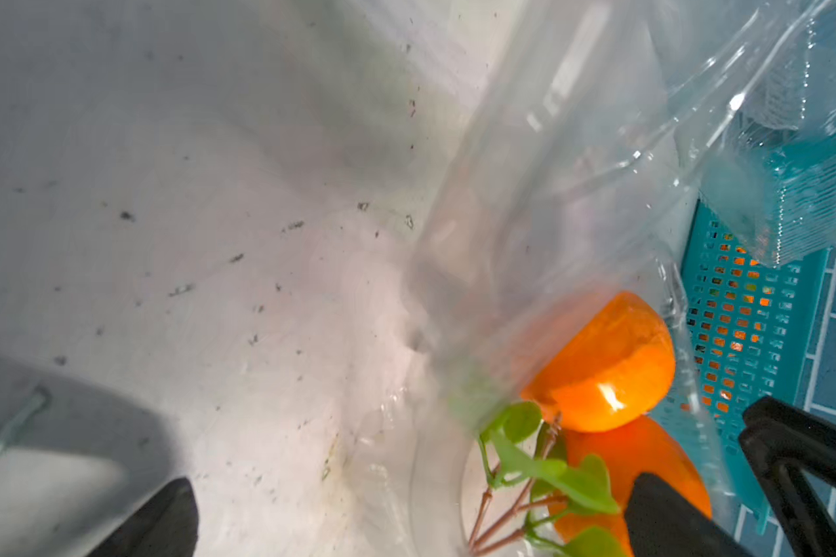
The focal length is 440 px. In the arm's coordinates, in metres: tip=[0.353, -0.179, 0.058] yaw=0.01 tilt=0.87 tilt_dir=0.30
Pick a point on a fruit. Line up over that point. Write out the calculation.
Fruit: pixel (604, 382)
Where the gripper would land: (299, 395)
Gap right in the image ≈ 0.088 m
Gap up in the image ≈ -0.016 m (measured parallel to the ground, though from here the point appears above the landing spot)
Image right, in the arm's axes = (cos(yaw), sin(yaw)) = (cos(0.01), sin(0.01)) = (1.000, 0.010)
Image up, in the arm's axes = (-sin(yaw), cos(yaw)) = (-0.010, 1.000)
Move = gap right · image right + gap up · image up = 0.088 · (1.000, 0.010) + (-0.016) · (-0.010, 1.000) = (0.088, -0.015) m
Target = tip + move = (0.353, -0.179) + (0.088, -0.015) = (0.441, -0.194) m
Length of the move = √(0.088² + (-0.015)²) = 0.089 m
Lined up to begin with (within 0.02 m)? 0.089 ≥ 0.02, so no
